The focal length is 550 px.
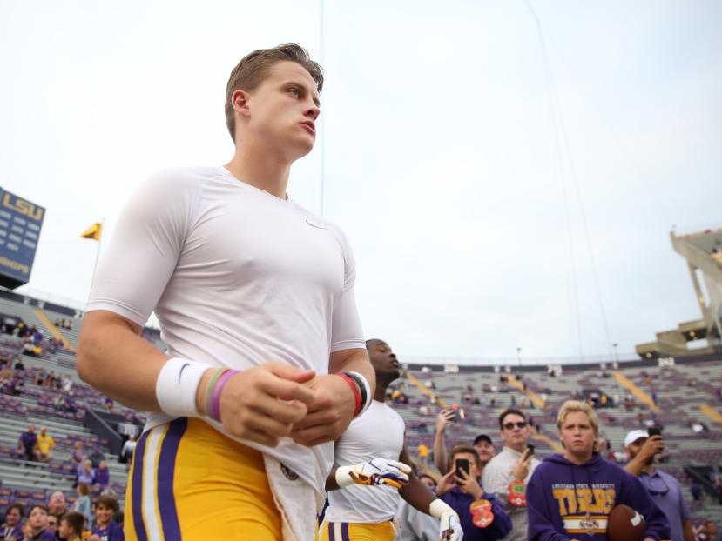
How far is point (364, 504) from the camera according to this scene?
3.57 m

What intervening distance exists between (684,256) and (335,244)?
5935cm

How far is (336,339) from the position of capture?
1776 millimetres

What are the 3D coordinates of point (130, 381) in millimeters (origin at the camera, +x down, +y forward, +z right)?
(238, 1173, -496)

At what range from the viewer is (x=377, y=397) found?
168 inches

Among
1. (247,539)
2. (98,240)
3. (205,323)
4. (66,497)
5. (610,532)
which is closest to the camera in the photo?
(247,539)

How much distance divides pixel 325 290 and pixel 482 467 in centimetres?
553

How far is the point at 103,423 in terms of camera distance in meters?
19.1

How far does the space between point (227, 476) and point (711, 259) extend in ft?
187

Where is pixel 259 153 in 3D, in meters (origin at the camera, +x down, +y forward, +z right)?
(-0.36, 1.67, -0.31)

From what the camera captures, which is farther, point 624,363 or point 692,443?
point 624,363

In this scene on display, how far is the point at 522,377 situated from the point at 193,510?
4318 centimetres

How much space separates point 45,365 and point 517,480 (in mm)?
24179

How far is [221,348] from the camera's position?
134 cm

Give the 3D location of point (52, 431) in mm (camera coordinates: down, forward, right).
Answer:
(5442, 18370, -10396)

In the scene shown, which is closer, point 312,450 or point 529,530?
point 312,450

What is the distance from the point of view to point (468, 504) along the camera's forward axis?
5.32 meters

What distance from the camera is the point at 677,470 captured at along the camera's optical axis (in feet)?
88.7

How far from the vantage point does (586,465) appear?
4.07 m

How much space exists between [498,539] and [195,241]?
4.89 m

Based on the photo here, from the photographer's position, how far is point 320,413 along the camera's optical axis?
3.83ft

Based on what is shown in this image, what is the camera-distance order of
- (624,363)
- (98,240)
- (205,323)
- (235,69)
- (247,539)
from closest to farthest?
(247,539) → (205,323) → (235,69) → (98,240) → (624,363)

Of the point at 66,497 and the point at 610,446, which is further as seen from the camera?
the point at 610,446
